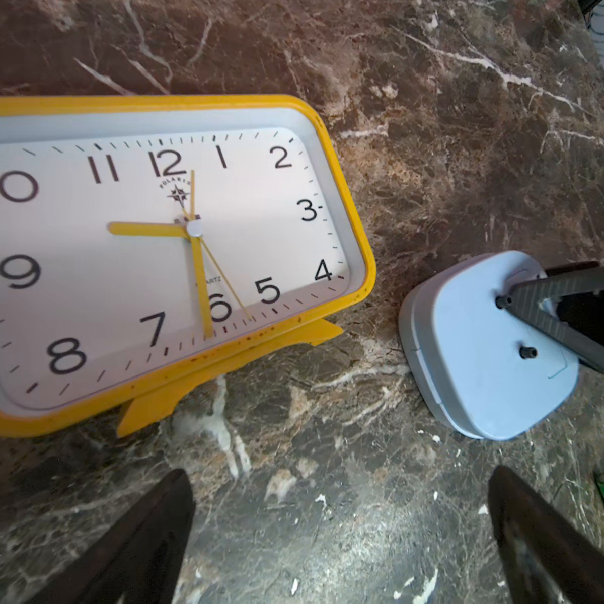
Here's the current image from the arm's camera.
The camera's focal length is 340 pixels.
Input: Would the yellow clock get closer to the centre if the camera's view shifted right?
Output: no
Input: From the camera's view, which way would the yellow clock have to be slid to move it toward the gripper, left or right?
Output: right
